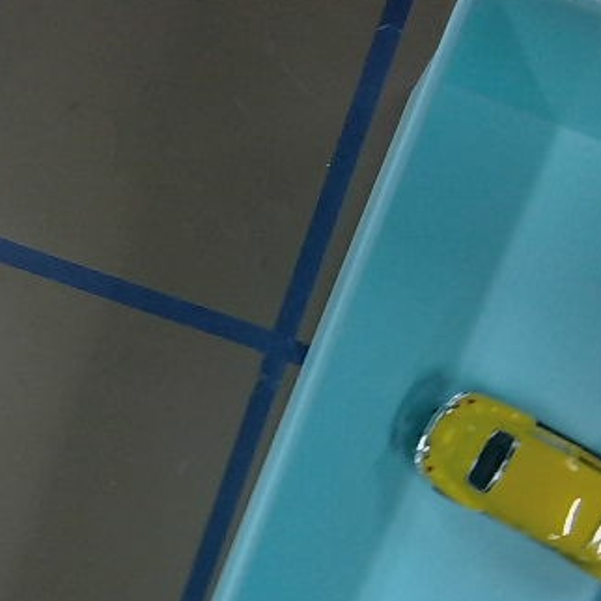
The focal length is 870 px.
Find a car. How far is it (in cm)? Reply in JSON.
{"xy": [488, 456], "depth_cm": 34.7}
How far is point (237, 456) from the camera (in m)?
0.384
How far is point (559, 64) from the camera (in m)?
0.302
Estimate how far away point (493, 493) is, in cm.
34.7
